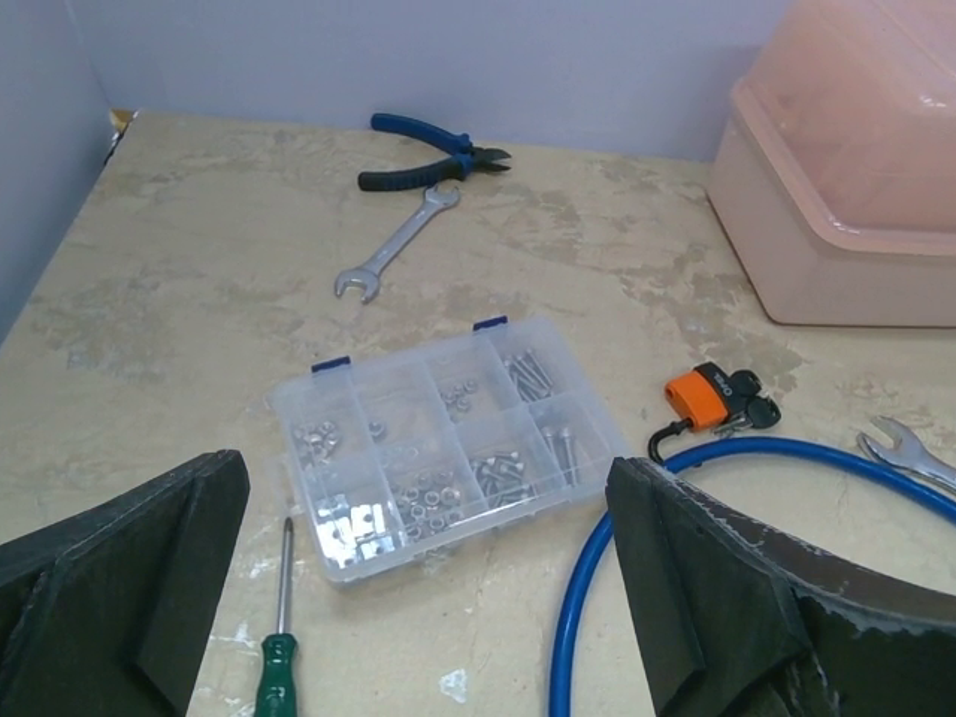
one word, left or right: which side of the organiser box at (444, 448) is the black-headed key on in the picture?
Right
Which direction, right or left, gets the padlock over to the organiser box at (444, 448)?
Left
